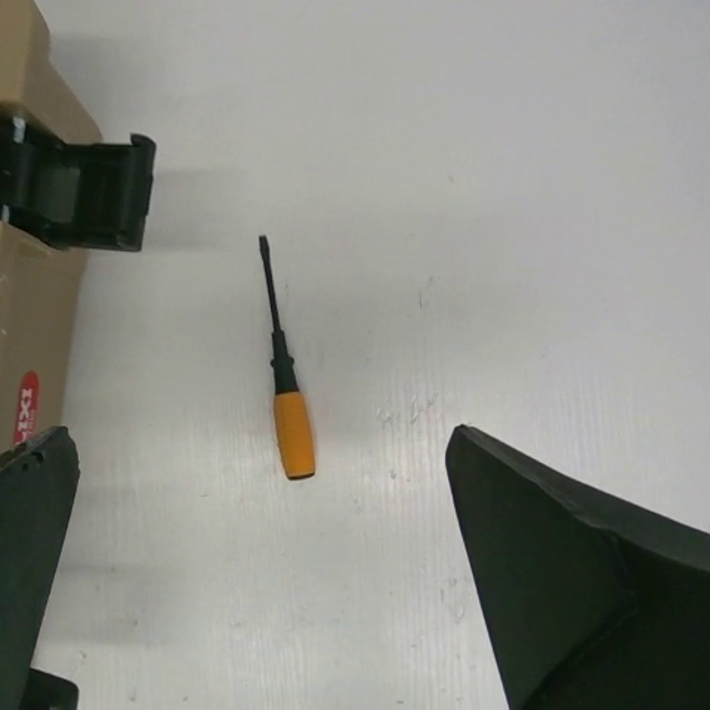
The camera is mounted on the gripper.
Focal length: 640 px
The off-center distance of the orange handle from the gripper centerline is 1.5 cm to the right.
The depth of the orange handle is 40.0 cm.
